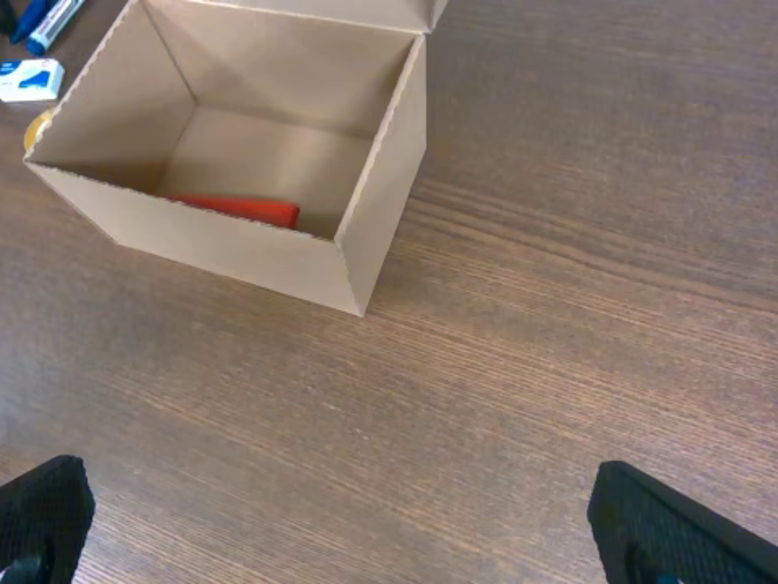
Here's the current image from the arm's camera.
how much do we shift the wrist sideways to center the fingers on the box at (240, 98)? 8.0 centimetres to the left, more or less.
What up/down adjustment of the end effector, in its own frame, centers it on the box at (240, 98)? Go 3.8 centimetres up.
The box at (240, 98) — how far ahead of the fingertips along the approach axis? About 35.5 centimetres.
